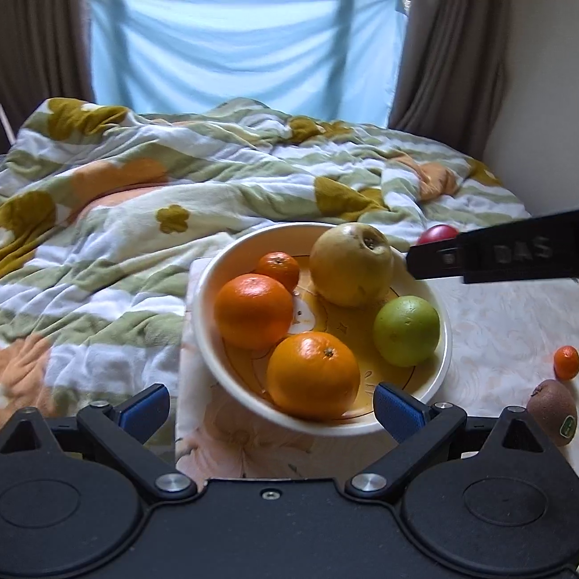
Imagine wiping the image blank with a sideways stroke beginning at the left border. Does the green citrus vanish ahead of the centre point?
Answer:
No
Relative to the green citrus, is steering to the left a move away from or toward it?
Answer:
Away from
